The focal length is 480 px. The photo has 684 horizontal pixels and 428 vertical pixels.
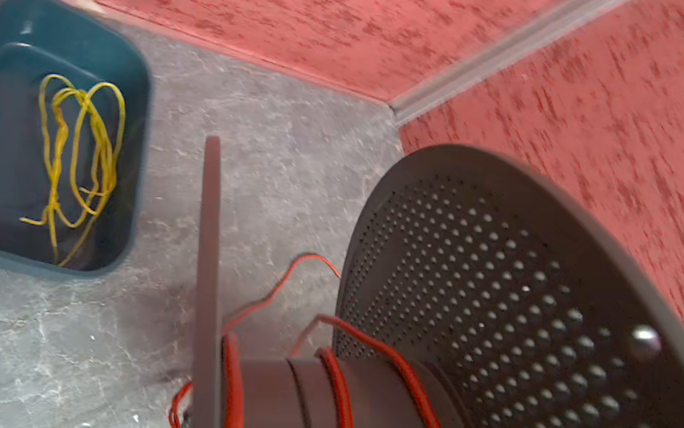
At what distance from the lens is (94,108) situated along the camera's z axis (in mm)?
450

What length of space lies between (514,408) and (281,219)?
21.49 inches

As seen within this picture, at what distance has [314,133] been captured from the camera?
0.758 meters

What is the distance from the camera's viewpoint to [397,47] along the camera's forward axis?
32.47 inches

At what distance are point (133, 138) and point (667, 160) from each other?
0.693 m

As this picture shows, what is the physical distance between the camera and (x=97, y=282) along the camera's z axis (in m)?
0.422

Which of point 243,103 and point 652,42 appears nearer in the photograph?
point 243,103

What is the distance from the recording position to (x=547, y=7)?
83.9 centimetres

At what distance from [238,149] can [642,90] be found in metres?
0.559

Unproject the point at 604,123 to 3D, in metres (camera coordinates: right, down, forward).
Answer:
(0.352, -0.122, 0.821)

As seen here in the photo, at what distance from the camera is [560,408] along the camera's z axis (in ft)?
0.340

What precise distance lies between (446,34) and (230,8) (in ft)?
1.195

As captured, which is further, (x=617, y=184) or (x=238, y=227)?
(x=617, y=184)

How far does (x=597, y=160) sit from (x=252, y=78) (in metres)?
0.507

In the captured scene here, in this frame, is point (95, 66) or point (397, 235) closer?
point (397, 235)

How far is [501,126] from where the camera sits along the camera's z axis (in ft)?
2.976

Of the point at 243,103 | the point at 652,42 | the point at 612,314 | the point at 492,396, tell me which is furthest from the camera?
the point at 652,42

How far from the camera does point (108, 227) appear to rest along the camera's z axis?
0.424 m

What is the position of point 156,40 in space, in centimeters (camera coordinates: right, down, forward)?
(-23.3, -20.5, 56.7)

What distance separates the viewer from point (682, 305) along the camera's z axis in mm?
759

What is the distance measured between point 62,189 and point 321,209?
14.92 inches

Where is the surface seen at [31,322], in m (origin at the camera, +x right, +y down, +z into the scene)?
(-0.264, 0.088, 0.365)

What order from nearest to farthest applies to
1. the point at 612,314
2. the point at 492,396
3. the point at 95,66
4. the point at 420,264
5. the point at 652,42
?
the point at 612,314 < the point at 492,396 < the point at 420,264 < the point at 95,66 < the point at 652,42
